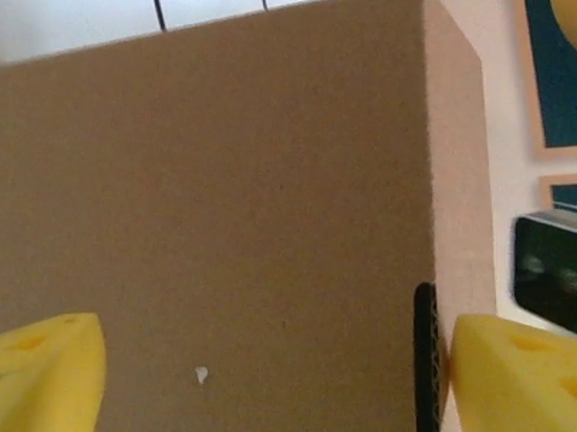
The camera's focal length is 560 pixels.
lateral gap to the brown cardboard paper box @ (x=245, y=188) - 0.2 inches left
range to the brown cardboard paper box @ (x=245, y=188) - 4.4 inches
